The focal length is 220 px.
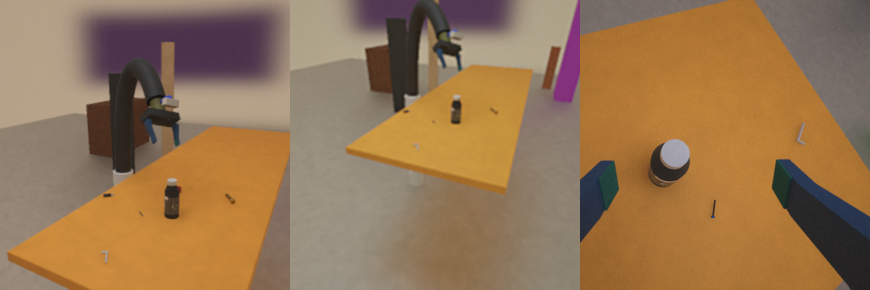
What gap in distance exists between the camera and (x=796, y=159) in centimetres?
42.8

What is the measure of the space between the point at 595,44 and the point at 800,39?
147.6 centimetres

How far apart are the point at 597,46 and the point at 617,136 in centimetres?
16.7

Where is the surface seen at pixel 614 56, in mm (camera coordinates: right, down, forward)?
(-191, -154, 351)

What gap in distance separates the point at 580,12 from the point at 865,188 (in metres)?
1.360

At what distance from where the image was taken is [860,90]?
5.152ft

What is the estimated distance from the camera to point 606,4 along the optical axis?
1063mm

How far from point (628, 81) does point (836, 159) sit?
0.424 m

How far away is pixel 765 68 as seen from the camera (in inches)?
18.37

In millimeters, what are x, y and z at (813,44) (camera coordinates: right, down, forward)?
(581, -679, 1543)

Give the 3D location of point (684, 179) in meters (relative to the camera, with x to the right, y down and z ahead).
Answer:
(-0.065, 0.054, 0.337)

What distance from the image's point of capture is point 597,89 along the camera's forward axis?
12.76 inches

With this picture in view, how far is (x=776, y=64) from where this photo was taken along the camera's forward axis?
481mm

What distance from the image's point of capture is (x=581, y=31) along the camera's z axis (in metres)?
0.972

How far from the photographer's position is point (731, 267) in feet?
1.071

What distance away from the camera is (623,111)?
33.0 cm
